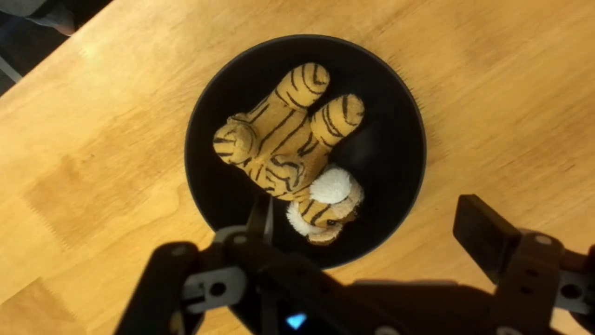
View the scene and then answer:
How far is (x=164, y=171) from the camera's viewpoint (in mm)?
319

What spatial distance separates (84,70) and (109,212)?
132 millimetres

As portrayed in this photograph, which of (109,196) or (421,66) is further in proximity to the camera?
(109,196)

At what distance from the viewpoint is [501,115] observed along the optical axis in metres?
0.294

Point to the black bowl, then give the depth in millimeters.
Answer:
(383,144), 281 millimeters

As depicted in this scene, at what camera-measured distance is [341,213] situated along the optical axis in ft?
0.874

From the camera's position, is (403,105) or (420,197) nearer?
(403,105)

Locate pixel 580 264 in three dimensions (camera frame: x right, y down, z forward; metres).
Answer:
(0.091, 0.031, 0.110)

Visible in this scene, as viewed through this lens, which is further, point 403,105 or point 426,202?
point 426,202

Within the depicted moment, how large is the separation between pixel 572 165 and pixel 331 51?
0.242 meters

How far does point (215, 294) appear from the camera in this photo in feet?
0.374

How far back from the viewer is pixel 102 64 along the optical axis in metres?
0.297

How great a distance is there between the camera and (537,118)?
0.961 ft

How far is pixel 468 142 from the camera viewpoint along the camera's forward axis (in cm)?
30.1

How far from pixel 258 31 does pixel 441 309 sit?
259 mm

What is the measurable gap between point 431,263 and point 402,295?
26.6 centimetres

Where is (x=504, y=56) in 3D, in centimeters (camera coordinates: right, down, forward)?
(17.0, -9.3, 28.2)

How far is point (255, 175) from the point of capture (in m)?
0.265
